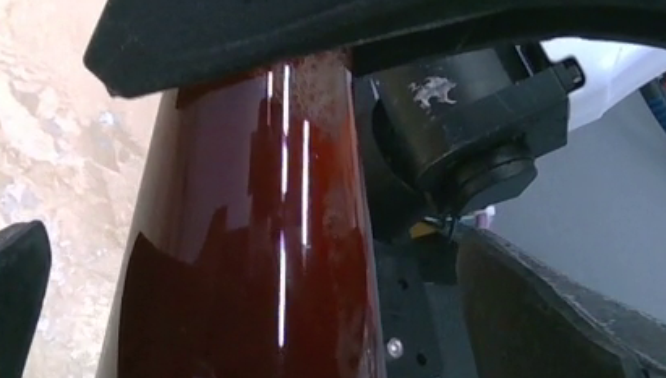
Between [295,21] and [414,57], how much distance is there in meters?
0.04

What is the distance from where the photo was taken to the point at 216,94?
0.384 ft

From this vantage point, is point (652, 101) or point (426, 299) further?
point (652, 101)

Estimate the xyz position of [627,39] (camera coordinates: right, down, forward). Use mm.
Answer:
(47, -24, 112)

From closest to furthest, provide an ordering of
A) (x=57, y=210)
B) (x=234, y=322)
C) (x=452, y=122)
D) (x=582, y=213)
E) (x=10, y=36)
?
(x=234, y=322)
(x=452, y=122)
(x=57, y=210)
(x=10, y=36)
(x=582, y=213)

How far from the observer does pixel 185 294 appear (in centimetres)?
11.2

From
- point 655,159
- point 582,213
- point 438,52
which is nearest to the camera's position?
point 438,52

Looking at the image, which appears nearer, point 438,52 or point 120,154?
point 438,52

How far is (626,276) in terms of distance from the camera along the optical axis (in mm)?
518

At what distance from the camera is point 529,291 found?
0.11 meters

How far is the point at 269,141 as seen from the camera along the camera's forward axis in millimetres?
115

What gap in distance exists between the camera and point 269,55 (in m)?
0.11

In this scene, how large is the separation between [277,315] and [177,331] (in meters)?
0.02

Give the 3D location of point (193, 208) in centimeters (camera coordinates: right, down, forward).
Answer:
(-2.3, 0.3, 11.4)

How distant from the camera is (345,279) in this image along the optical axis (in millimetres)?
115

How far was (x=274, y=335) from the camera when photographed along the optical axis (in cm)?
10.9

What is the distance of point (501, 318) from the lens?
4.82 inches

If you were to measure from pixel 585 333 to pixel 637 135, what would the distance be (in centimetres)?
58.9

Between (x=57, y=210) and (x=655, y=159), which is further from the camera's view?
(x=655, y=159)

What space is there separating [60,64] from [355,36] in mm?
274

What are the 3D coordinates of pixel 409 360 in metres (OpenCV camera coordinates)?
(0.037, 0.085, 0.363)

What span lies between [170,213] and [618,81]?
0.720ft

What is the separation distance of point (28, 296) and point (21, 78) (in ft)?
0.71
